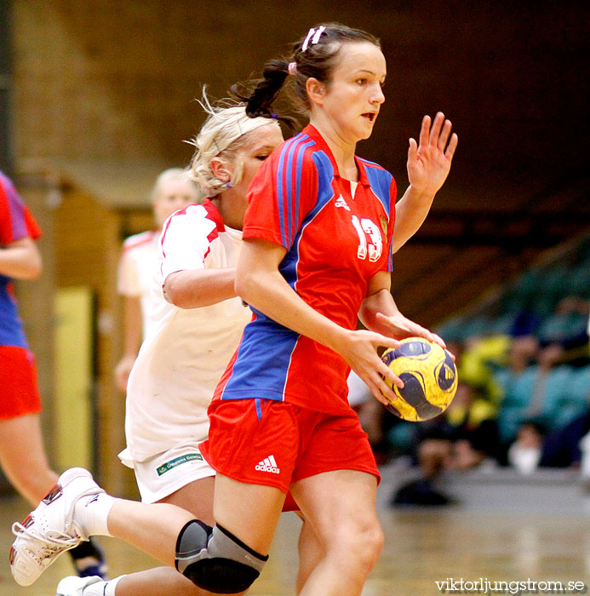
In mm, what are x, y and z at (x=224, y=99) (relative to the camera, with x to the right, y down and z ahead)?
(-227, -638, 6500)

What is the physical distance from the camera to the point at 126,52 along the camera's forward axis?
71.2 ft

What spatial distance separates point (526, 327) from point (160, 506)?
16.4 metres

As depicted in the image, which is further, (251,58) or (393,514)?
(251,58)

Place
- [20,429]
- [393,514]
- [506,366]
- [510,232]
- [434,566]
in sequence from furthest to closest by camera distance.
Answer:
1. [510,232]
2. [506,366]
3. [393,514]
4. [434,566]
5. [20,429]

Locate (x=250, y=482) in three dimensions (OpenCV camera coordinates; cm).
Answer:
(-10, 43, 477)

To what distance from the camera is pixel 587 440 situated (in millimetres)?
16484

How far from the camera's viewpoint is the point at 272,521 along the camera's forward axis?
487 cm

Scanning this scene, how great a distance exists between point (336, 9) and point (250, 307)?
17458 mm

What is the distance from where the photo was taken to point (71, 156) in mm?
21562

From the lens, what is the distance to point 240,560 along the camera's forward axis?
15.9 ft

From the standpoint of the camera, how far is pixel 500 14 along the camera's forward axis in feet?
76.9

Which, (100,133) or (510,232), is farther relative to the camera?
(510,232)

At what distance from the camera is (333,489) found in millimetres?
4855

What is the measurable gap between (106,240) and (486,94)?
4.99 meters

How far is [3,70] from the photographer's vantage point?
2094 centimetres

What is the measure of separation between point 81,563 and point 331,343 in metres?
3.05

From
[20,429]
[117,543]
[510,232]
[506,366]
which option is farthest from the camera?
[510,232]

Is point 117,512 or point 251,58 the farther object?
point 251,58

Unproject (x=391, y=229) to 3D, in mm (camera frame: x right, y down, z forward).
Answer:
(256, -182, 5379)

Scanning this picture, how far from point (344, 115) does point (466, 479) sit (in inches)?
494

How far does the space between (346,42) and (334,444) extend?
3.24 ft

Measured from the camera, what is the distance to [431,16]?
75.4 feet
